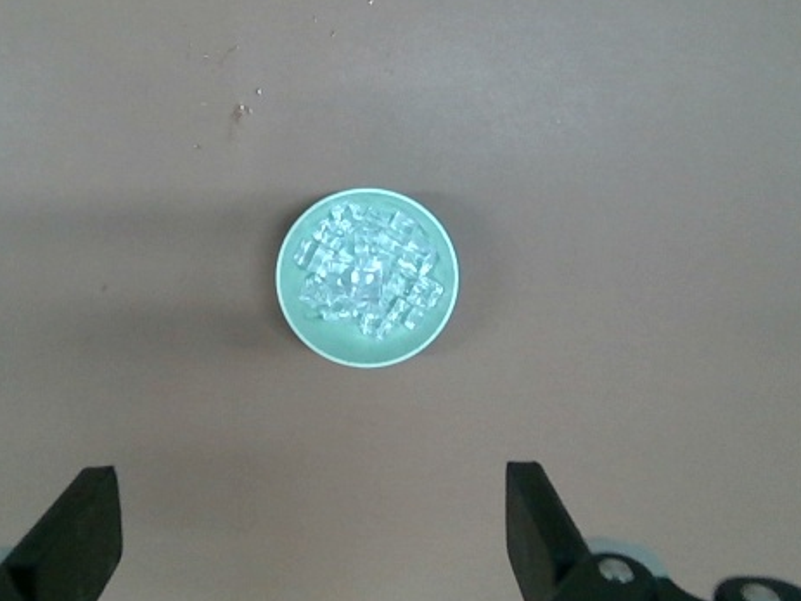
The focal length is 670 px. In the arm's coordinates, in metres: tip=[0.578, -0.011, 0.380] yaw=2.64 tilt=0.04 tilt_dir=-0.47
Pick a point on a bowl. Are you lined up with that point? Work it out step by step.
Bowl: at (367, 279)
Where the gripper would land: (358, 256)
Gap right in the picture: about 0.007 m
Gap up in the picture: about -0.018 m
Picture right, in the arm's axes = (cos(yaw), sin(yaw)) = (cos(2.64), sin(2.64)) = (-0.877, 0.481)
Picture up, in the arm's axes = (-sin(yaw), cos(yaw)) = (-0.481, -0.877)
Move = gap right * picture right + gap up * picture up = 0.007 * (-0.877, 0.481) + (-0.018) * (-0.481, -0.877) = (0.003, 0.019) m
New position = tip + move = (0.578, -0.011) + (0.003, 0.019) = (0.581, 0.008) m
Length of the move = sqrt(0.003^2 + 0.019^2) = 0.019 m
Lined up (within 0.02 m)? 0.019 < 0.02, so yes
